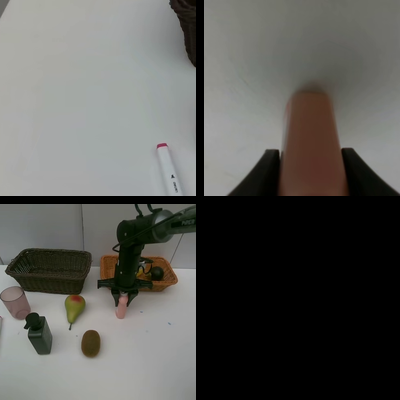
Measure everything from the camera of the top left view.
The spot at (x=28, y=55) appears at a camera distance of 525 millimeters.
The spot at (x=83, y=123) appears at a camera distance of 440 millimeters.
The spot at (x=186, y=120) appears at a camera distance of 433 millimeters.
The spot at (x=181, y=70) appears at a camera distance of 486 millimeters.
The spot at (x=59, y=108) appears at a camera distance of 460 millimeters.
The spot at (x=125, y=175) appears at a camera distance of 391 millimeters.
